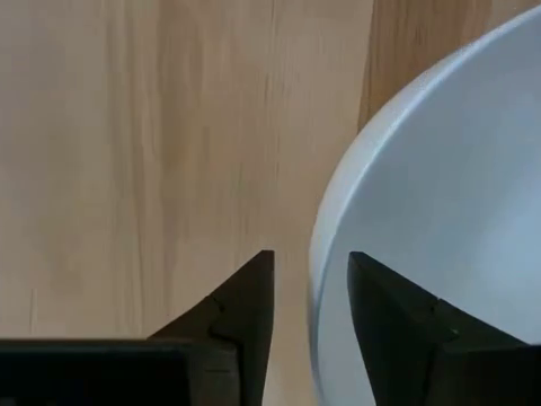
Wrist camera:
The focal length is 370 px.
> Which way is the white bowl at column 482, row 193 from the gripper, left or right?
right
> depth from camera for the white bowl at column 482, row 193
14.0 centimeters
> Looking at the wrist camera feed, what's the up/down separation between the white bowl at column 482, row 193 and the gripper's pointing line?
up: 1.2 centimeters
